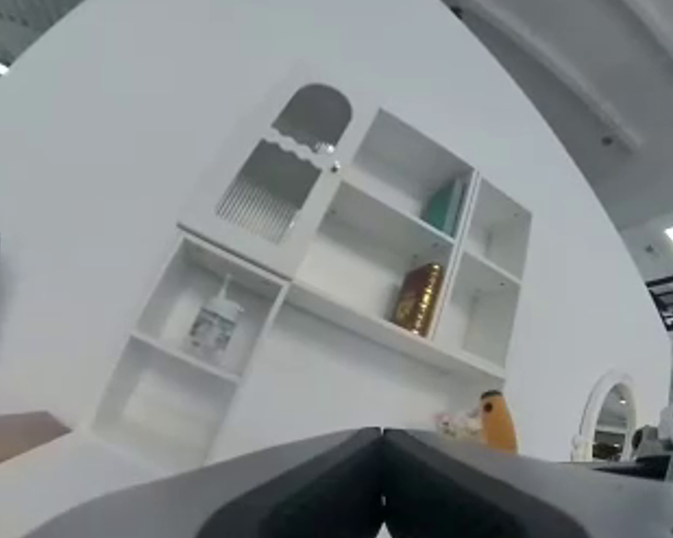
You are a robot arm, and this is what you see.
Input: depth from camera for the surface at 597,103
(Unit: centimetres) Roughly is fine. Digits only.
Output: 415
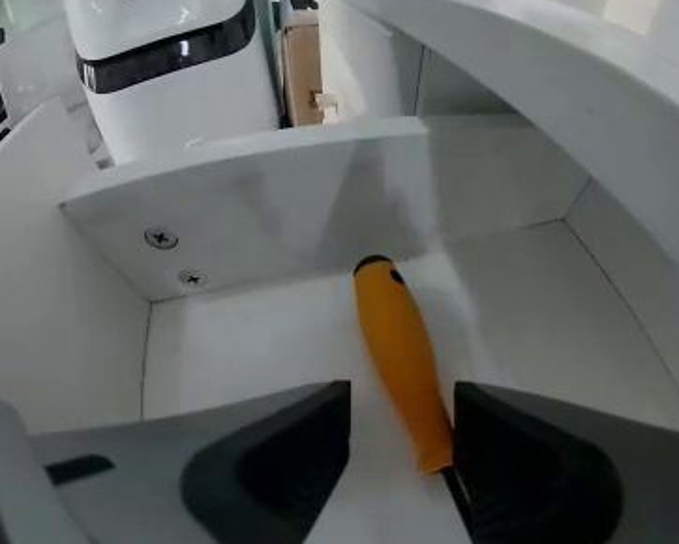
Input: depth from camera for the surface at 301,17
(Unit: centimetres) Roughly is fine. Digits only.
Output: 45
